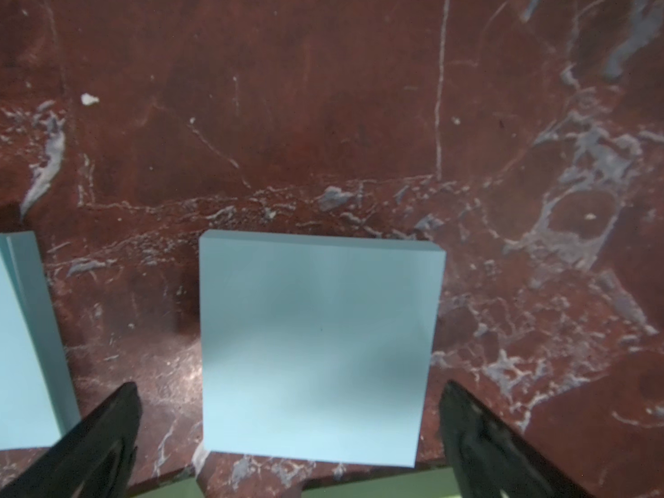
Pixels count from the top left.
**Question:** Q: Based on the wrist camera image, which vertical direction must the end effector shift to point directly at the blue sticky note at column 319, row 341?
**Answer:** up

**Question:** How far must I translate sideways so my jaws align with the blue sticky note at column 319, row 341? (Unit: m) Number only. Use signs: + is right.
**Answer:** 0.010

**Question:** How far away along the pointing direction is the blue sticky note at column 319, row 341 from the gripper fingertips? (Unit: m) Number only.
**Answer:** 0.011

